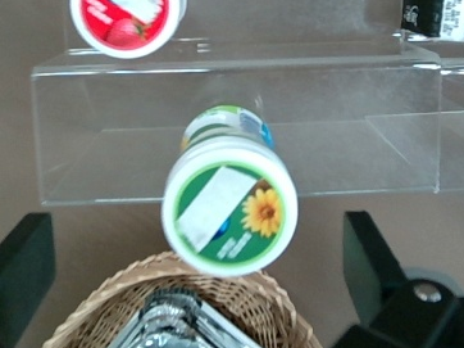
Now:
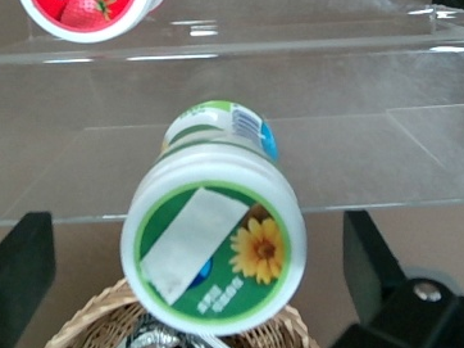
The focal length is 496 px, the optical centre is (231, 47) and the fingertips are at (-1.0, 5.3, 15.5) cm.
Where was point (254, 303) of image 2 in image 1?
[259, 251]
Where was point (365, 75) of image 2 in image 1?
[344, 86]
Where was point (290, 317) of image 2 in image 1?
[280, 295]
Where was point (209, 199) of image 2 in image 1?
[228, 175]
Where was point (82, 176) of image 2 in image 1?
[115, 166]
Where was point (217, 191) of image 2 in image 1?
[234, 168]
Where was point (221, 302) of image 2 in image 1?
[235, 250]
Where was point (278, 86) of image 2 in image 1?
[275, 95]
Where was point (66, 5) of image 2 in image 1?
[111, 29]
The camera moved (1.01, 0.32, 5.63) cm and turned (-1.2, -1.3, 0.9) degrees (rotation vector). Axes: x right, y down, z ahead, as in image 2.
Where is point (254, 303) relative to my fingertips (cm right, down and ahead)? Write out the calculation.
In image 1: (259, 251)
Lens distortion: small
Corrected for the turn = (259, 251) rotated by (1.2, 1.3, -0.9) degrees = (273, 239)
Disparity in y = 239 - 303 = -64 px
Pixels from centre = 239 - 47 = 192 px
Depth = (focal length * move down - pixels from centre * move ahead) / disparity = (496 * 0.32 - 192 * 5.63) / (-64) = (158.72 - 1080.96) / (-64) = -922.24 / (-64) = 14.4 cm
Right of the camera = (x - centre x) * depth / focal length = (254 - 231) * 14.4 / 496 = 0.7 cm
Down from the camera = (y - centre y) * depth / focal length = (303 - 47) * 14.4 / 496 = 7.4 cm
Offset = (right, down, depth) - fingertips = (0.7, 7.4, 14.4) - (-1.0, 5.3, 15.5) = (1.7, 2.1, -1.1) cm
Between the fingers? no
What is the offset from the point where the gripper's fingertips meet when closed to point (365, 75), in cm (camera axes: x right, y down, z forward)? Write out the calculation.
In image 1: (344, 86)
Lens distortion: small
Corrected for the turn = (344, 86) rotated by (1.2, 1.3, -0.9) degrees = (356, 74)
Disparity in x = 356 - 365 = -9 px, too small to triangulate
Estimated depth: about 22.4 cm
Right of the camera = (x - centre x) * depth / focal length = (365 - 231) * 22.4 / 496 = 6.1 cm
Down from the camera = (y - centre y) * depth / focal length = (75 - 47) * 22.4 / 496 = 1.3 cm
Offset = (right, down, depth) - fingertips = (6.1, 1.3, 22.4) - (-1.0, 5.3, 15.5) = (7.1, -4.0, 6.9) cm
Between the fingers? no
